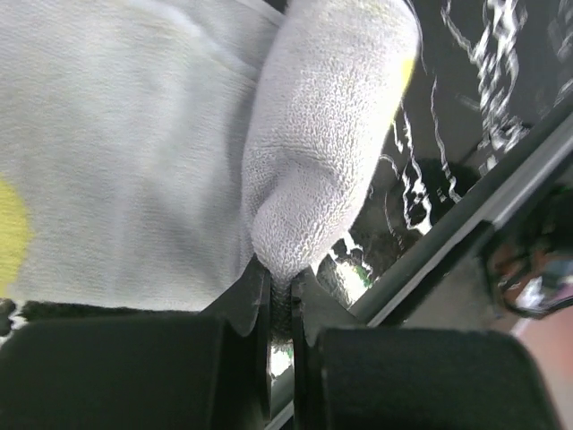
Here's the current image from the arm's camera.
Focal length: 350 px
(1) Which is the closer of the two, the surface at [463, 283] or the surface at [448, 87]?
Solution: the surface at [448, 87]
(2) what is distance of the surface at [477, 143] to the camera
(Unit: cm)
Solution: around 25.4 cm
(3) What's the camera's distance to the surface at [192, 125] in cm?
Solution: around 14.7 cm
